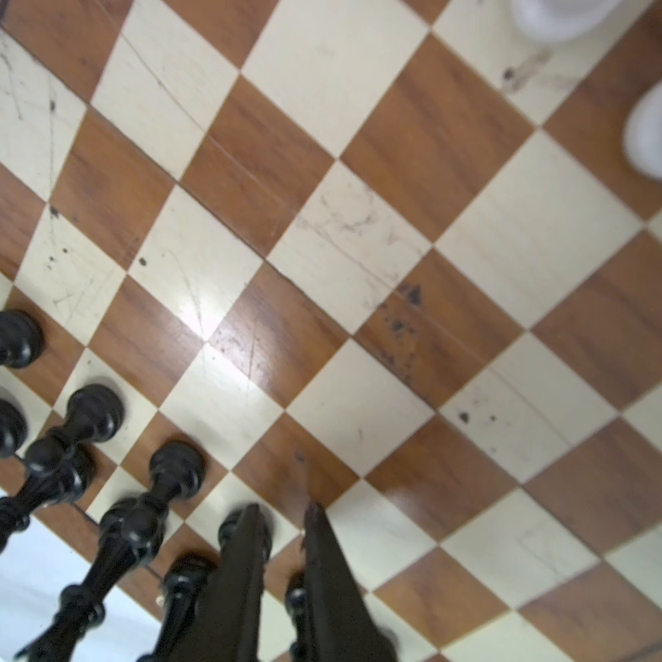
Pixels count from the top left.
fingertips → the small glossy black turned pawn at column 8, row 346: 8.3 cm
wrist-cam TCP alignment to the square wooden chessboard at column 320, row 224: Right: 1.0 cm / up: 6.8 cm
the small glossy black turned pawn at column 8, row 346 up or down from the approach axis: Up
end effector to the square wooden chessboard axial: 1.7 cm
